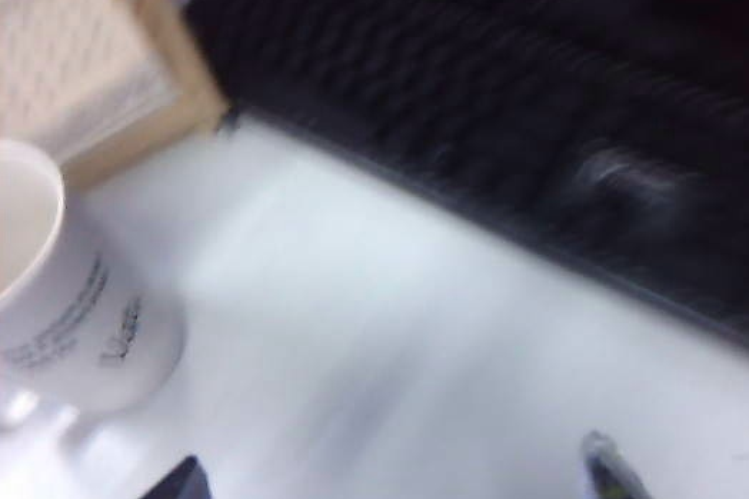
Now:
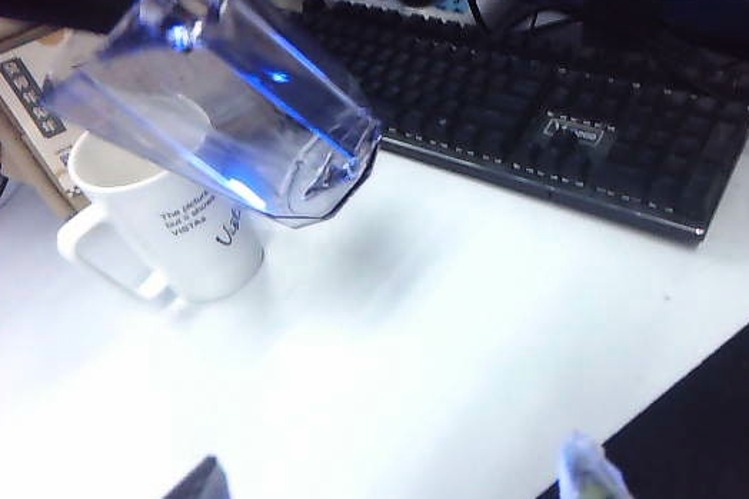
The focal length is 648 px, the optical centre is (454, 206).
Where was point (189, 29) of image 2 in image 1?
moved
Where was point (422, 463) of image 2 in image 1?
out of view
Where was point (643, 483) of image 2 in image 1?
out of view
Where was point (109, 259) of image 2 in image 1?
out of view
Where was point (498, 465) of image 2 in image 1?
out of view
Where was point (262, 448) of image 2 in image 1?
out of view
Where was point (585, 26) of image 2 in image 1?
out of view
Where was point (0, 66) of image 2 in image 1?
out of view
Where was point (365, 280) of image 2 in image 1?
[327, 389]
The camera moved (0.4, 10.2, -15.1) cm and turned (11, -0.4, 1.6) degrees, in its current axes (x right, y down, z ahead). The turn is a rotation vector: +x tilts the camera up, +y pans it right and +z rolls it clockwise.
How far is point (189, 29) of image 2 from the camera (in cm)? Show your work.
Match in image 1: it moved, so can't triangulate
Estimated depth ≈ 18.8 cm
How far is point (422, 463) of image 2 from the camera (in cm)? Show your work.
Match in image 1: out of view, so can't triangulate
Estimated depth ≈ 36.3 cm
